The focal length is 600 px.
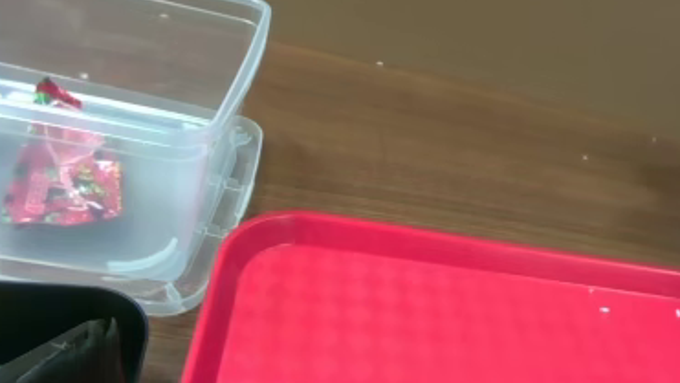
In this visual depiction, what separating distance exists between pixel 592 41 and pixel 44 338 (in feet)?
1.767

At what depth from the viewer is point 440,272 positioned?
364 mm

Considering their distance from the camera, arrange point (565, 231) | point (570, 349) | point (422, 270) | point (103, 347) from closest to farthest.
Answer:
point (103, 347) < point (570, 349) < point (422, 270) < point (565, 231)

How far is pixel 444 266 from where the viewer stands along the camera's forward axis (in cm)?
36.8

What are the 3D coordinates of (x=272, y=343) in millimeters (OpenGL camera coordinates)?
(-32, -73, -301)

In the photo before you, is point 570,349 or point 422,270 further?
point 422,270

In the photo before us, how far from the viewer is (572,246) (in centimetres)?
41.8

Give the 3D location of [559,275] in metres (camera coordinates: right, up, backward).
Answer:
(0.143, -0.055, -0.378)

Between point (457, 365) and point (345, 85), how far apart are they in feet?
1.014

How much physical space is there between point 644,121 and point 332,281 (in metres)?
0.469

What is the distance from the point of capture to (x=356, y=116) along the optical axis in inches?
19.86

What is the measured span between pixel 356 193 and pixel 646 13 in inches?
14.83

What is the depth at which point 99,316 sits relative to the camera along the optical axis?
262 mm

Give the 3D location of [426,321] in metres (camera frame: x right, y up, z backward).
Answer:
(0.048, -0.071, -0.329)

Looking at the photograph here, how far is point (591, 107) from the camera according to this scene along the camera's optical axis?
2.051ft

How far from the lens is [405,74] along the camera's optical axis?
1.953ft

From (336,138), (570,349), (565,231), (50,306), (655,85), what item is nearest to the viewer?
(50,306)

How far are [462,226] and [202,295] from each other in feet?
0.604

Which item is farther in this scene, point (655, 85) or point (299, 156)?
point (655, 85)

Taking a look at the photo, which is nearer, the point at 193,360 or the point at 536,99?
the point at 193,360

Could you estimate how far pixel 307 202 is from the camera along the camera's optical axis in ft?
1.310

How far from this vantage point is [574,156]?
52.9 centimetres

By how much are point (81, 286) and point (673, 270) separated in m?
0.358
